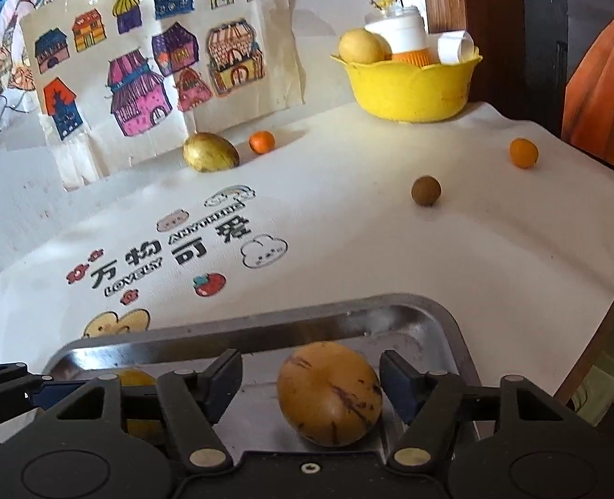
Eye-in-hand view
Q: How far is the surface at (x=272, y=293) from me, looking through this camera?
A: 25.3 cm
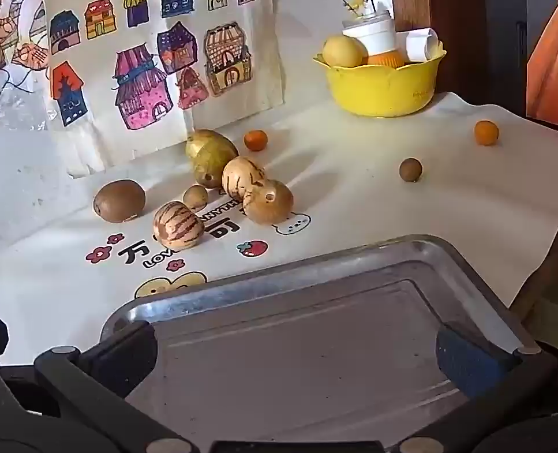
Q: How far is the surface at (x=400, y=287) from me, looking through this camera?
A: 33.8 cm
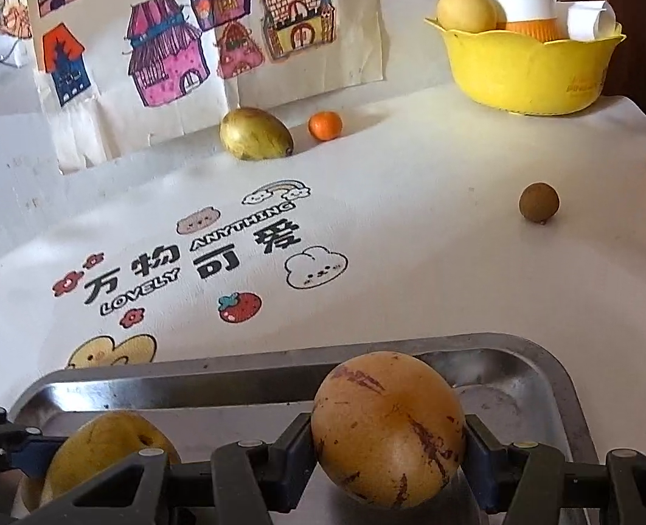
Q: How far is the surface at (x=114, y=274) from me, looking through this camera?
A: 33.1 cm
